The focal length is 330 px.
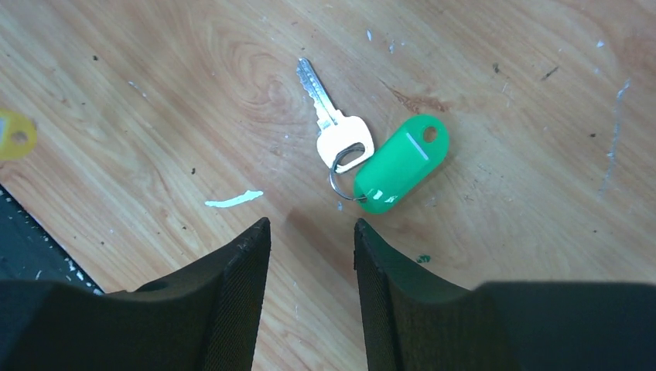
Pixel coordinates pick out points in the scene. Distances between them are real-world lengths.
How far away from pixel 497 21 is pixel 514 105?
0.03m

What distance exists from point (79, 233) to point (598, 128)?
0.27 m

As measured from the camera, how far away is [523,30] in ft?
0.40

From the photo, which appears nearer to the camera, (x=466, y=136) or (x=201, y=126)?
(x=466, y=136)

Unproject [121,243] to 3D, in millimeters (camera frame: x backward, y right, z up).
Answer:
(-194, -119, -35)

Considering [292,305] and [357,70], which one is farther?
[292,305]

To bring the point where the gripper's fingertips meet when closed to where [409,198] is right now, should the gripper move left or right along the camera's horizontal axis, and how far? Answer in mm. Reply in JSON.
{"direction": "right", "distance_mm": 43}

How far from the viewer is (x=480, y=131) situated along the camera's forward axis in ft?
0.43

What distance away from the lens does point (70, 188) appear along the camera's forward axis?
19.8 cm

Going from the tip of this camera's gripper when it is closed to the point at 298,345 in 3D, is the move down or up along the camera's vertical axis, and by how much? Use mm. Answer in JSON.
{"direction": "down", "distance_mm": 64}

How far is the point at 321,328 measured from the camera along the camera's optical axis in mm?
166

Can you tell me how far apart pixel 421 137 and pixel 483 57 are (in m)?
0.04

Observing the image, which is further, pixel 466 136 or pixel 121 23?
pixel 121 23

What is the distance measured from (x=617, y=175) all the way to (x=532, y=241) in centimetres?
3.8

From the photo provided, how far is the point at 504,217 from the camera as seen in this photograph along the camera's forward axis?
0.14 metres

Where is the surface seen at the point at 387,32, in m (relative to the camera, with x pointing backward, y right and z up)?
(-0.136, 0.025, 0.062)

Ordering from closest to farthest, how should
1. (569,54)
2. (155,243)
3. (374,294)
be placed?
1. (374,294)
2. (569,54)
3. (155,243)

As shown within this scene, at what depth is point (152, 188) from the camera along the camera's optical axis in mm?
181

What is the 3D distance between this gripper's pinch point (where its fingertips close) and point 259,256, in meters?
0.04

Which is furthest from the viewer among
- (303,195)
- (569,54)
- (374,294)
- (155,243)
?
(155,243)

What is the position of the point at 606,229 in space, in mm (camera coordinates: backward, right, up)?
(-126, 107, -18)

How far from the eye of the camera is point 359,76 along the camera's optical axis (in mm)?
142

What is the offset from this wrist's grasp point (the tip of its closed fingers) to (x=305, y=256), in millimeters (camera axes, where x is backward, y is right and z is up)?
(-13, -4, -16)

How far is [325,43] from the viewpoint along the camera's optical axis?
0.14 metres

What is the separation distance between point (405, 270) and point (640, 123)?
106 millimetres

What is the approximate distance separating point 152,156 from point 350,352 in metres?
0.14

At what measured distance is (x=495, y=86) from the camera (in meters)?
0.13
